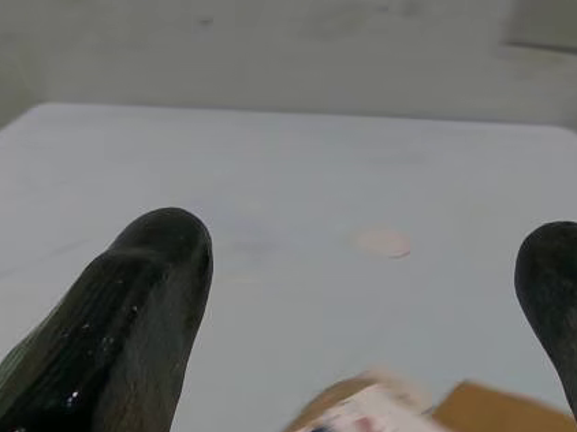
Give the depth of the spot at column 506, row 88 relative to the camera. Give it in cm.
about 84.9 centimetres
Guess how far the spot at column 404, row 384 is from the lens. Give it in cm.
about 30.3 centimetres
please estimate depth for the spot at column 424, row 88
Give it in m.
about 0.858 metres
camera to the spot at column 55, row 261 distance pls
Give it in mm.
about 403 millimetres
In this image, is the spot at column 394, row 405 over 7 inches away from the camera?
yep
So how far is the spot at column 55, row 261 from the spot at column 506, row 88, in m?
about 0.715 metres
